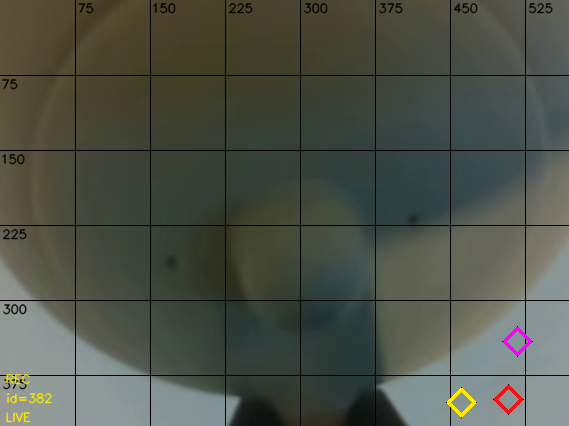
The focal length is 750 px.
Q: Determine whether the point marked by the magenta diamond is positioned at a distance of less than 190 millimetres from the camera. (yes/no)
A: No
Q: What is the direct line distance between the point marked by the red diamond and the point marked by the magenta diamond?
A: 39 millimetres
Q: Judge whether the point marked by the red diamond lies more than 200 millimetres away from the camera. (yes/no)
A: Yes
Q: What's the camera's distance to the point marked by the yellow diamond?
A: 414 millimetres
